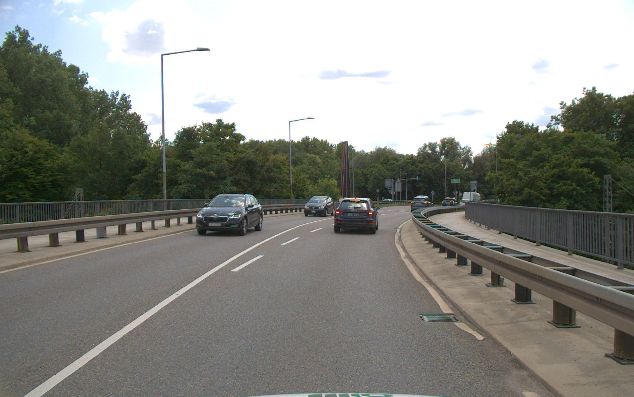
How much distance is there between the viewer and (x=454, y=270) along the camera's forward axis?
10457 millimetres

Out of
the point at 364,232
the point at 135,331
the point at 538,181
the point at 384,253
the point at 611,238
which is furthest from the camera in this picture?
the point at 538,181

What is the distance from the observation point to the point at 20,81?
72.7m

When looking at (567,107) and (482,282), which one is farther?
(567,107)

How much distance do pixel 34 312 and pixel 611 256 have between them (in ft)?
32.7

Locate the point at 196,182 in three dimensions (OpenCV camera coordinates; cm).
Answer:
(-1170, -109, 4962)

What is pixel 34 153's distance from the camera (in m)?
58.2

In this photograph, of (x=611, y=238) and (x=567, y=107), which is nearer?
(x=611, y=238)

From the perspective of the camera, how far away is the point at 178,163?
50.3 metres

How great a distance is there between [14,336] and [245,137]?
174 ft

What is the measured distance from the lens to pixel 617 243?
10190 mm

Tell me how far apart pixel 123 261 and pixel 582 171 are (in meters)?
57.5

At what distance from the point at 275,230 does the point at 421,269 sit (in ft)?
40.2

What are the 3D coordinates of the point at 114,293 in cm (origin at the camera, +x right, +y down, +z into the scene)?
(-316, 142, 811)

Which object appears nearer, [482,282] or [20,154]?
[482,282]

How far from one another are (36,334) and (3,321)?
2.84 feet

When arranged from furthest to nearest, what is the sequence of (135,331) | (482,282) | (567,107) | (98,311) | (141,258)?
(567,107) > (141,258) > (482,282) > (98,311) > (135,331)

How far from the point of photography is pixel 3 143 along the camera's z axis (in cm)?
5359

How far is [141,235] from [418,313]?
43.3 feet

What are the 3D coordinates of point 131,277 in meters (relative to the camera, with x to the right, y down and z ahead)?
(-3.45, 1.42, 9.66)

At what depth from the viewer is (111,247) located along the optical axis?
14761mm

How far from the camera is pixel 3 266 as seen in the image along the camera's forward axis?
10.4 m

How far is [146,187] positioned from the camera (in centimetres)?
5746
